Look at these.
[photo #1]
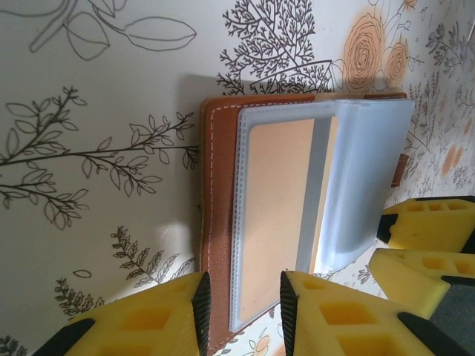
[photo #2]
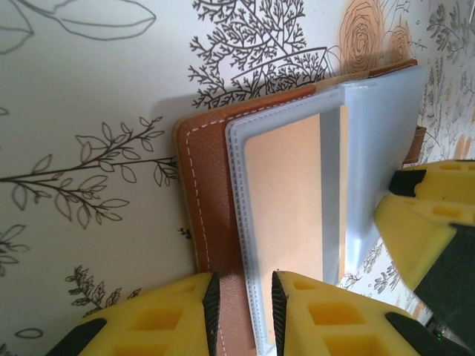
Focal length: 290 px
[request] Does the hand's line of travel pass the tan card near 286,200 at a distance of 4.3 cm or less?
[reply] Yep.
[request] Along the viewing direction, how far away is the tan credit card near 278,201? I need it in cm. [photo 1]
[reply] 11.6 cm.
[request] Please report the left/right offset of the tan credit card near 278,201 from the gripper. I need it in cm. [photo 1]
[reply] Right by 1.4 cm.
